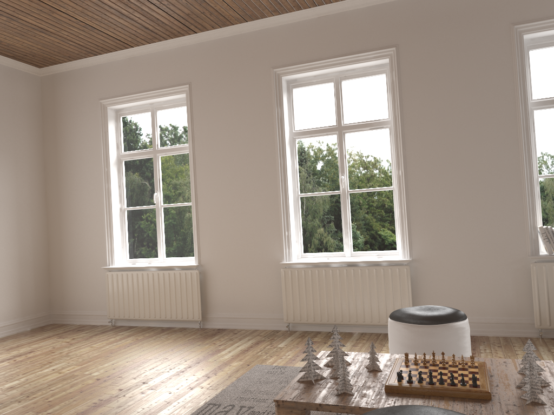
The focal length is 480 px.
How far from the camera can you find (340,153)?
4726mm

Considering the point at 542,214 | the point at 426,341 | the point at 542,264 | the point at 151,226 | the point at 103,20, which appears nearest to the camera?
the point at 426,341

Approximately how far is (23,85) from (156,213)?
7.25ft

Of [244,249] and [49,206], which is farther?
[49,206]

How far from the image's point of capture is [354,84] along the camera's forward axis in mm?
4713

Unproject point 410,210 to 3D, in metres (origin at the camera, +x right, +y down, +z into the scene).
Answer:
(1.20, 0.03, 4.31)

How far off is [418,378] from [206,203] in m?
3.31

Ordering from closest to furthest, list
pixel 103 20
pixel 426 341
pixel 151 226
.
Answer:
pixel 426 341 < pixel 103 20 < pixel 151 226

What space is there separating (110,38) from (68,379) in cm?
340

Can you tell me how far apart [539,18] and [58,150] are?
5208mm

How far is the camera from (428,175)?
4260 millimetres

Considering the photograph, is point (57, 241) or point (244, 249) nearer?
point (244, 249)

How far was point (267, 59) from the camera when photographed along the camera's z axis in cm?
482

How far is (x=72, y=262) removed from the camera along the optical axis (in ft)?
18.7

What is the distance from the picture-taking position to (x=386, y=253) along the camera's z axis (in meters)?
4.57

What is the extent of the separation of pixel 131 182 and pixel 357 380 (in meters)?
4.14

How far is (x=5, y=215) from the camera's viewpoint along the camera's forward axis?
5318 millimetres

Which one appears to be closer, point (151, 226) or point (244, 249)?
point (244, 249)

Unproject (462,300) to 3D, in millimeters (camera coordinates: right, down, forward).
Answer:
(1607, 807, 4150)

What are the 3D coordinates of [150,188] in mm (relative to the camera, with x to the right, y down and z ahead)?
(-1471, -216, 5563)

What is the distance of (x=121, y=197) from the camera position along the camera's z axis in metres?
5.67

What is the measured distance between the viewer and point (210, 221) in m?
5.04

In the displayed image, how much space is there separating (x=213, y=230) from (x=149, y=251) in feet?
3.35
